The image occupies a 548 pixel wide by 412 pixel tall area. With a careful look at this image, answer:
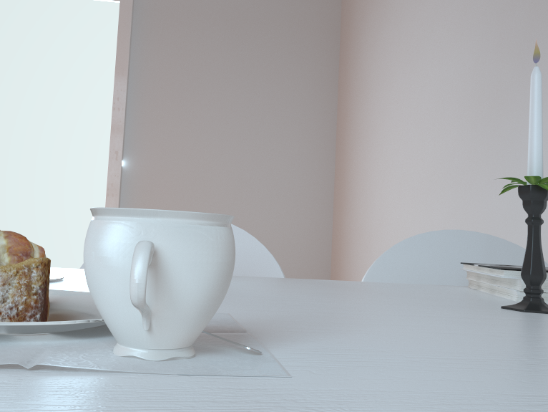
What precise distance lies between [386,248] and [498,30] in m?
1.04

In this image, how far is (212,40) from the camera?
3.30 m

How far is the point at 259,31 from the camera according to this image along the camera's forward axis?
3.35 metres

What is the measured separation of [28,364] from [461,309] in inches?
19.3

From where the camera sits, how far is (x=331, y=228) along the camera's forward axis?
11.1ft

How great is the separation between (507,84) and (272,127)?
1.69 metres

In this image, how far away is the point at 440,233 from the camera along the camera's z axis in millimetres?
1235

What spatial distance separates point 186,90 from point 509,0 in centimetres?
185

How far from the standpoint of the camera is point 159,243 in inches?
11.2

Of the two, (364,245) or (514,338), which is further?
(364,245)

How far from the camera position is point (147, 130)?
3.22 meters

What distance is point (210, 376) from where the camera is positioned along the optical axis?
0.28 metres

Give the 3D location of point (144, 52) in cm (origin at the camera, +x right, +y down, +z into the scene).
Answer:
(-67, -79, 323)

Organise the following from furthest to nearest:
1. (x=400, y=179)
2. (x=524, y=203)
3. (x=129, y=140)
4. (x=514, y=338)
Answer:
(x=129, y=140), (x=400, y=179), (x=524, y=203), (x=514, y=338)

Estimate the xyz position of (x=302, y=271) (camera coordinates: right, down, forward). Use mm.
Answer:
(146, 343, 3340)

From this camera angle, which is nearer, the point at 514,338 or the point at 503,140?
the point at 514,338

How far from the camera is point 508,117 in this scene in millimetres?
1772

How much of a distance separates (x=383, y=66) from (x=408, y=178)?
60 centimetres

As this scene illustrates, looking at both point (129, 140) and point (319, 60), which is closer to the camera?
point (129, 140)

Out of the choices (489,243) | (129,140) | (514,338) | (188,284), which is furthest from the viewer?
(129,140)

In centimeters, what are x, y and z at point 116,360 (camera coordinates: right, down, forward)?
(-7, 7, 29)

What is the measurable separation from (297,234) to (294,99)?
72 cm

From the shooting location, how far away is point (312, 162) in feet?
11.1
